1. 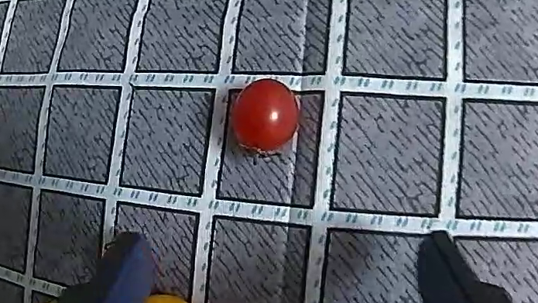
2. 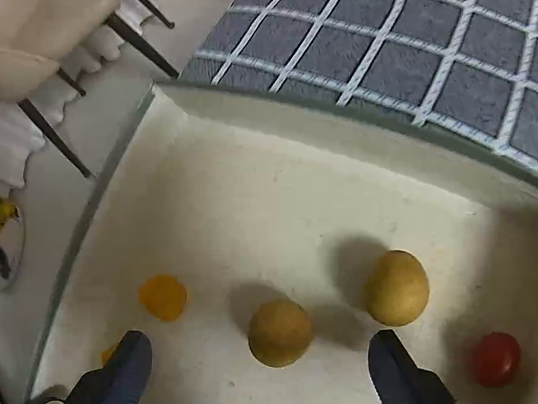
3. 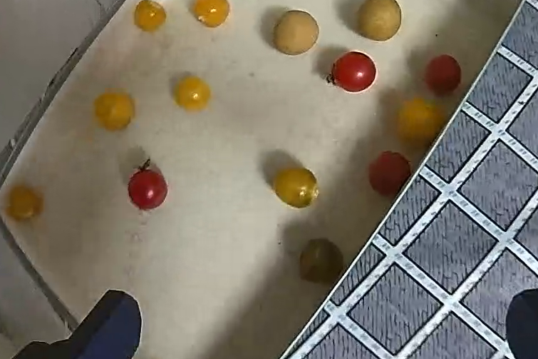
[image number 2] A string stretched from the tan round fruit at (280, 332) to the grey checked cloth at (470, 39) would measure 0.174m.
